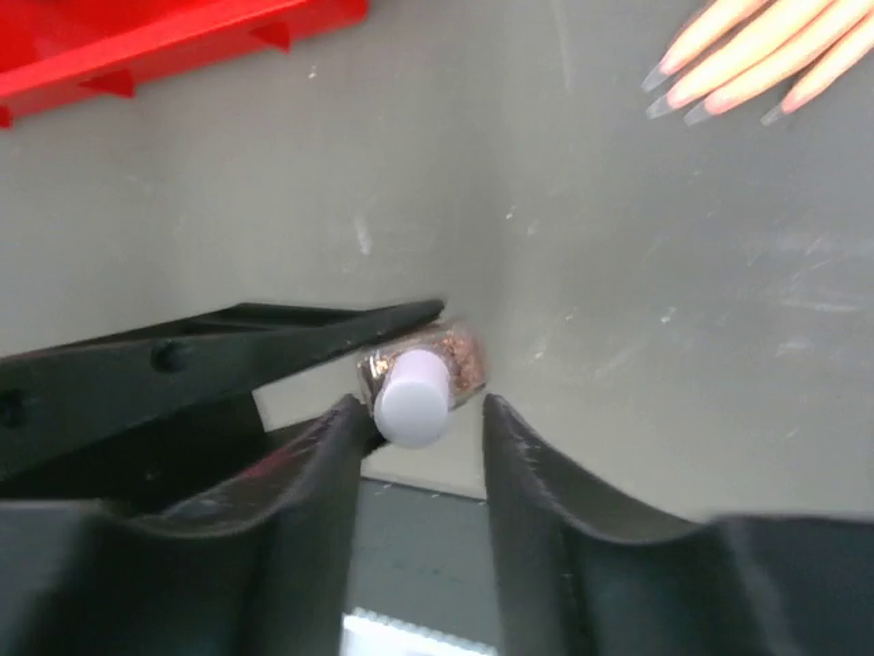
1. How far am I from the white cap, measured at the fingertips?
Approx. 3.7cm.
2. Can you tell me the distance from the gripper's fingers to the bottle seen at x=417, y=376?
Approx. 3.9cm.
